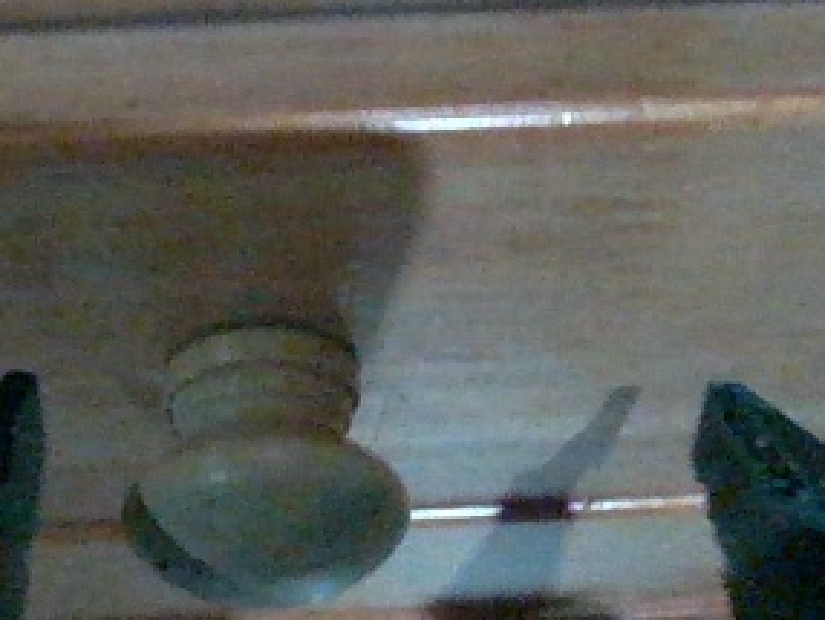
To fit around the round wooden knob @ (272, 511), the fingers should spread 2.0 centimeters.
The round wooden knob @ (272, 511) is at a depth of 9.5 centimeters.
